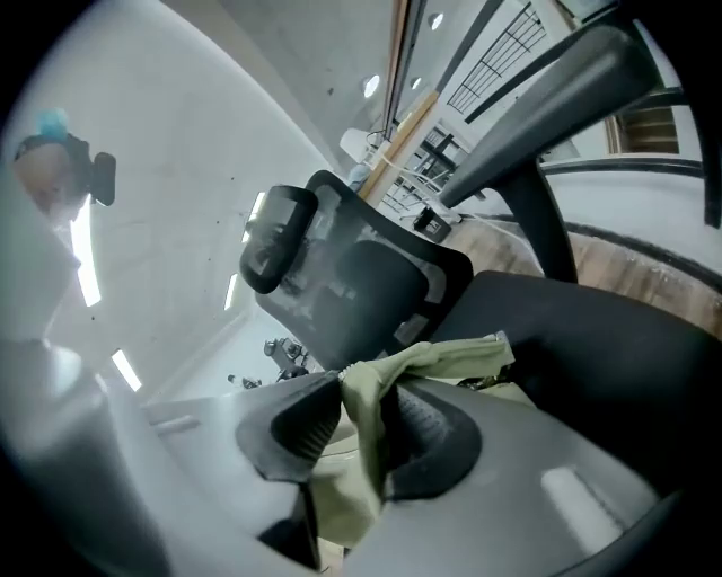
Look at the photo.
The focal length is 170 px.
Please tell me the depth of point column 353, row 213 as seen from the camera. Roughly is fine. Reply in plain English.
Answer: About 42 cm from the camera.
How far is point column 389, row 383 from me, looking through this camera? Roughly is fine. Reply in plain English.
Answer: Depth: 9 cm.
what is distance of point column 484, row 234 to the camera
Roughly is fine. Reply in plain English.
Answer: Point column 484, row 234 sits about 100 cm away.
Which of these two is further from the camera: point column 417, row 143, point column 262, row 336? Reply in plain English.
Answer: My answer is point column 262, row 336.
